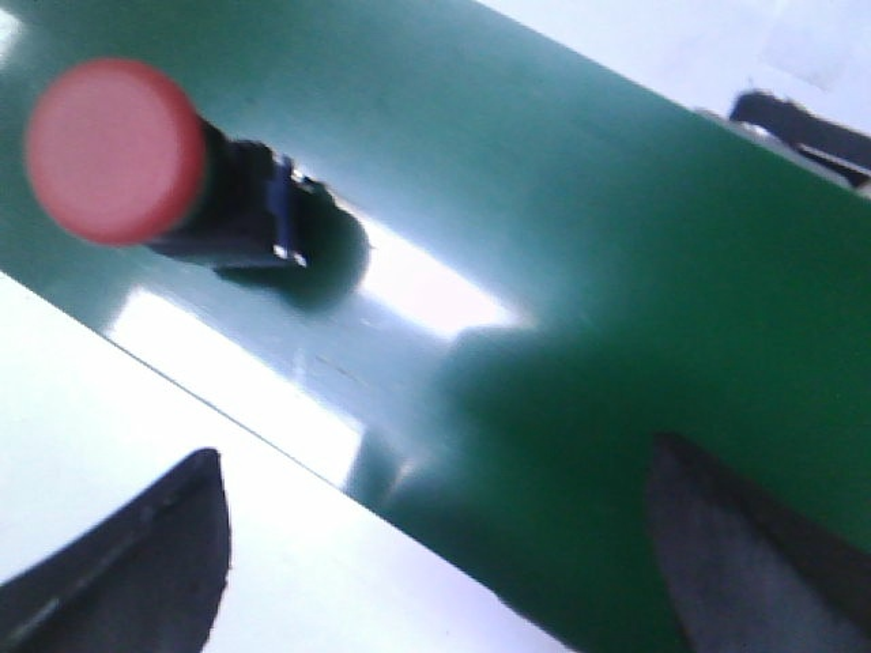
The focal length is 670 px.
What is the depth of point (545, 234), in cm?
20.0
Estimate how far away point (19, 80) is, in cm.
22.4
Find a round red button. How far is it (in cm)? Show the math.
Location: (113, 142)
Opposite edges: (115, 59), (115, 244)
Apparent size = 244 − 59 = 185 px
Physical size ≈ 3.7 cm
Depth = focal length × physical size ÷ apparent size = 670 × 3.7 ÷ 185 = 13.4 cm
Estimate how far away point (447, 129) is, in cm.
20.5
